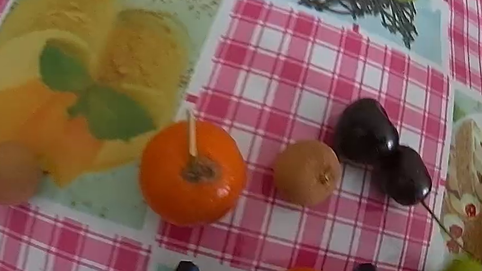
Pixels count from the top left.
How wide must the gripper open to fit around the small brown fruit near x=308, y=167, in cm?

2.5 centimetres

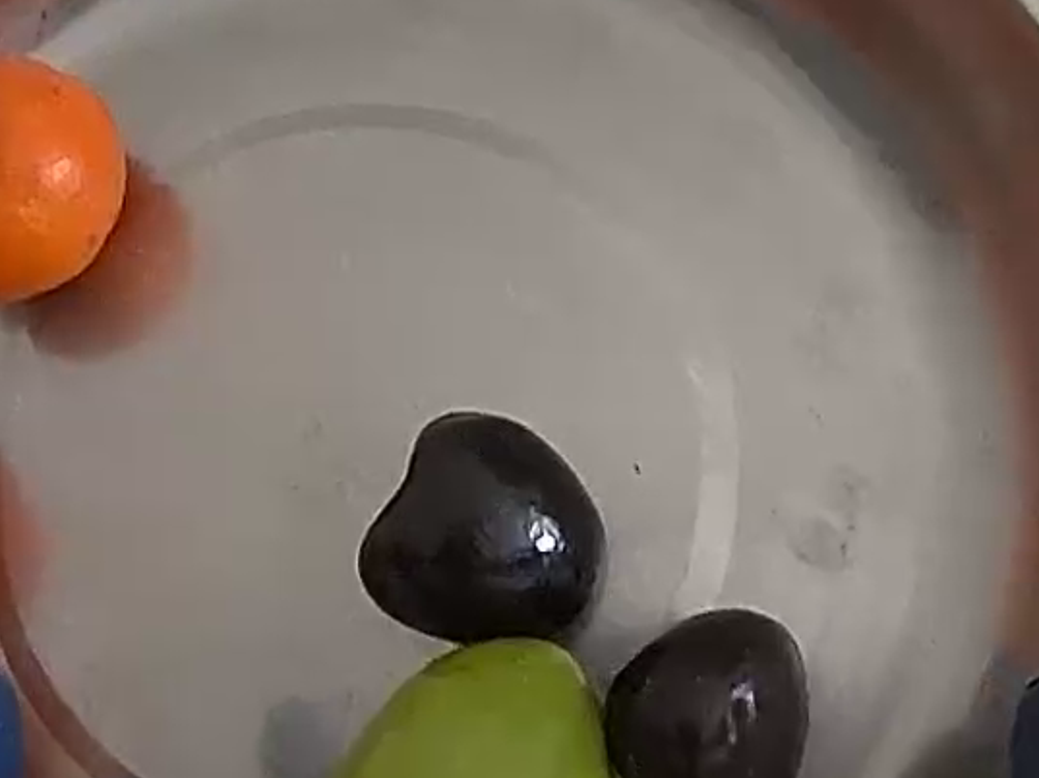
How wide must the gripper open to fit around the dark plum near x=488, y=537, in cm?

2.7 centimetres

